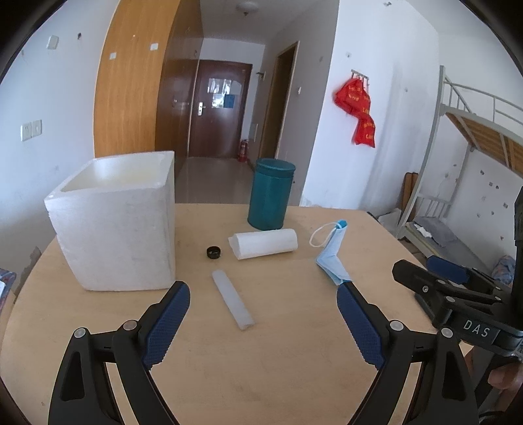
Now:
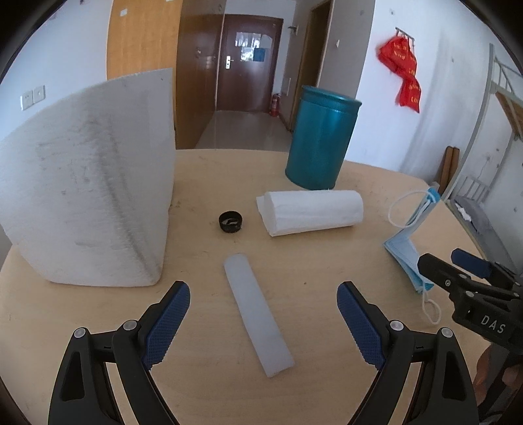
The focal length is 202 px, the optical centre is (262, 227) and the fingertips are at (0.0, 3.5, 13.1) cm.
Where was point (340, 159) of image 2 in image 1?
[283, 209]
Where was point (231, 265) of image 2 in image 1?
[216, 275]
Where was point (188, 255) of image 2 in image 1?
[188, 272]
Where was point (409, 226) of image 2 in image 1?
[326, 247]
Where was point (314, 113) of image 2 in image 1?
[263, 181]
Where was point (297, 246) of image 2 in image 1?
[255, 264]
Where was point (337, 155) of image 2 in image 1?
[280, 207]
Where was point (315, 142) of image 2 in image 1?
[265, 200]
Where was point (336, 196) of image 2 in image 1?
[279, 233]
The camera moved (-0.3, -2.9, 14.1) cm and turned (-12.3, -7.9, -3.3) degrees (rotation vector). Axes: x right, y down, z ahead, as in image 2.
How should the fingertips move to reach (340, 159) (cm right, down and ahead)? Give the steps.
In image 1: (283, 209)
Lens distortion: too large to triangulate
Depth by eye ≈ 26.4 cm
Right of the camera ≈ 11.3 cm
Down from the camera ≈ -9.9 cm
Offset = (right, down, depth) − fingertips = (11.3, -9.9, 26.4) − (0.0, 3.5, 13.1) = (11.3, -13.4, 13.3) cm
Would closing now pinch that exact spot? no
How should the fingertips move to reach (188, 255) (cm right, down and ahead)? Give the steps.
In image 1: (188, 272)
Lens distortion: too large to triangulate
Depth by eye ≈ 18.4 cm
Right of the camera ≈ -7.2 cm
Down from the camera ≈ 2.7 cm
Offset = (right, down, depth) − fingertips = (-7.2, 2.7, 18.4) − (0.0, 3.5, 13.1) = (-7.2, -0.8, 5.3) cm
Would closing now pinch that exact spot? no
